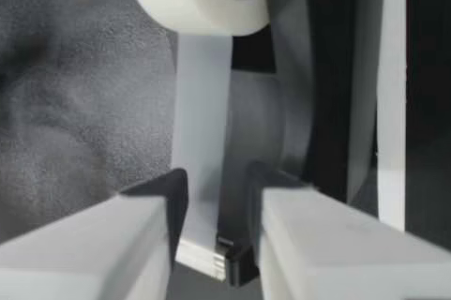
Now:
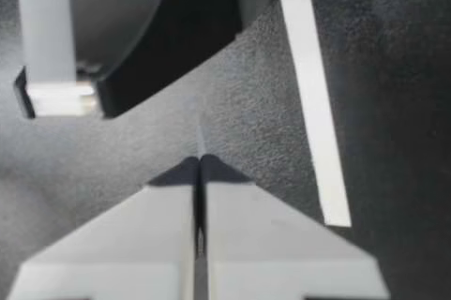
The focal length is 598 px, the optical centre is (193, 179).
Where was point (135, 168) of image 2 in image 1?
hidden
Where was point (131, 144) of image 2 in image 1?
hidden
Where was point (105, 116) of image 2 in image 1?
[229, 283]
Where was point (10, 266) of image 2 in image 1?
hidden
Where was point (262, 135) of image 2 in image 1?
hidden
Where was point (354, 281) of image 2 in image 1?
on the gripper
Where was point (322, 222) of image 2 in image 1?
out of view
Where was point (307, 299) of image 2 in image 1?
on the gripper
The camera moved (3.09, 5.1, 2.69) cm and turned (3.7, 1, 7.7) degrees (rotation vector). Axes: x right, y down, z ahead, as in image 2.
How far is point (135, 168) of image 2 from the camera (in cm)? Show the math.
Match in image 1: hidden, so can't triangulate
Depth by eye: about 24.5 cm
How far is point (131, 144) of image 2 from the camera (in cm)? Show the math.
Match in image 1: hidden, so can't triangulate
Depth by eye: about 24.1 cm
